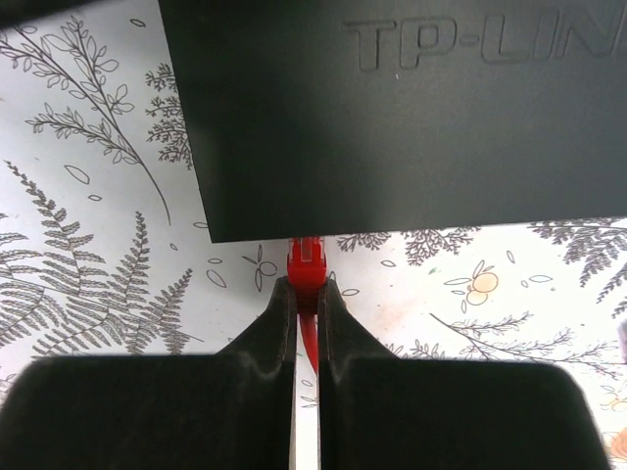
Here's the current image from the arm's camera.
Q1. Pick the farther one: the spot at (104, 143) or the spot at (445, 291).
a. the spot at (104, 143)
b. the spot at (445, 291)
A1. b

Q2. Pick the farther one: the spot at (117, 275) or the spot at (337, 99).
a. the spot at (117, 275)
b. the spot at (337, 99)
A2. a

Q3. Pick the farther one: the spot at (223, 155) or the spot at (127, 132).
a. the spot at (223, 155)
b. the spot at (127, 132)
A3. b

